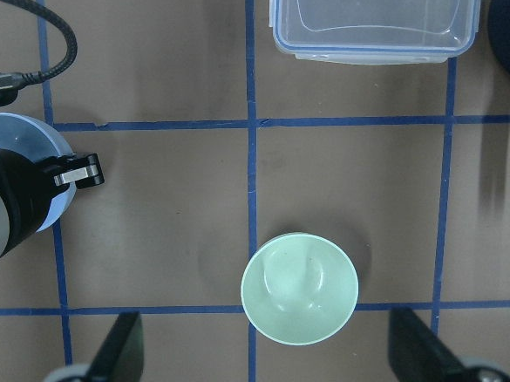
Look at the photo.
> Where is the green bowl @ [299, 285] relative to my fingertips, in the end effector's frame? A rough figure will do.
Right 7 cm, then down 12 cm, then forward 34 cm
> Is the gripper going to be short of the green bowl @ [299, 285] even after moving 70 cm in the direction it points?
No
